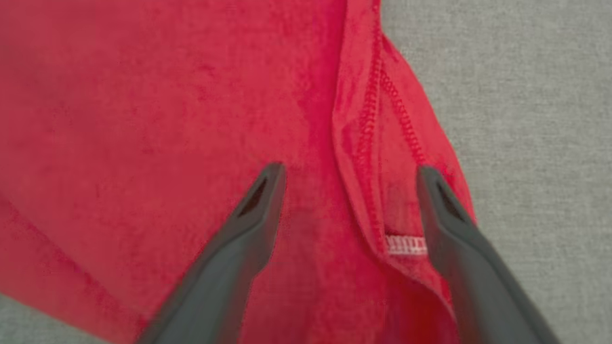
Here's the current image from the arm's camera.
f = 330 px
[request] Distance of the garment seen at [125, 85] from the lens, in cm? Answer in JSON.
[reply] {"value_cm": 13.1}
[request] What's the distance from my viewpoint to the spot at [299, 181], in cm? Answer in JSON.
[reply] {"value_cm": 12.6}
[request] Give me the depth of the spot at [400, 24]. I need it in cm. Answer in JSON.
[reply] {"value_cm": 14.7}
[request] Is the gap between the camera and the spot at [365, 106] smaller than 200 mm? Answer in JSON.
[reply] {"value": true}
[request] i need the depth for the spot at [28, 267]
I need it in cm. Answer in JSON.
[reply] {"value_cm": 12.9}
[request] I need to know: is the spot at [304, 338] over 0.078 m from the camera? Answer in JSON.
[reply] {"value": true}
